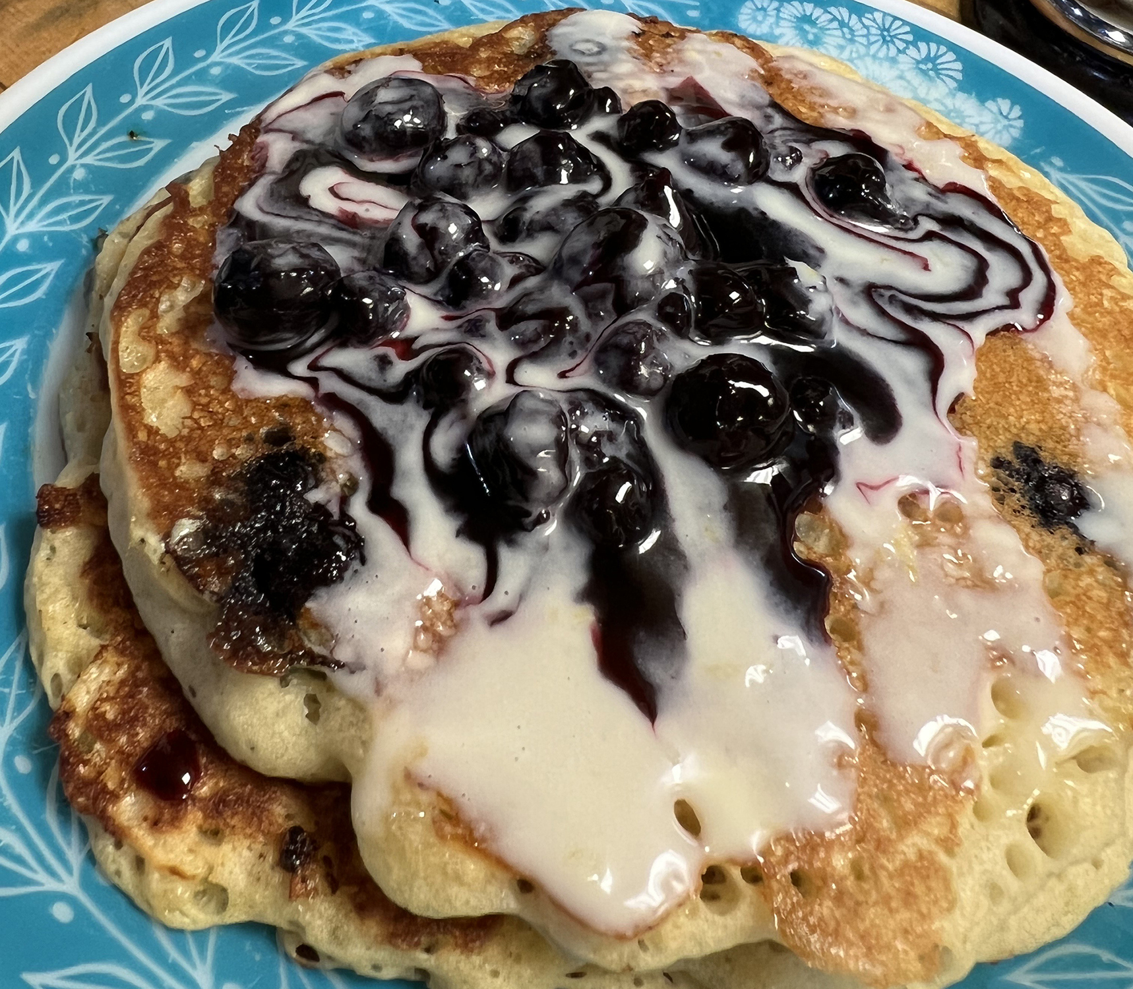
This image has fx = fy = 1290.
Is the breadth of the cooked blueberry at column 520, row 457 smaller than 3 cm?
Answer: Yes.
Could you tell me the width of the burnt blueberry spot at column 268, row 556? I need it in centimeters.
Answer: 2.0 cm.
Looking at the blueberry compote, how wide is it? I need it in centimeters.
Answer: 10.3 cm.
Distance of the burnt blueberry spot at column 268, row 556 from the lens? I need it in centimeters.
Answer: 14.9 cm.
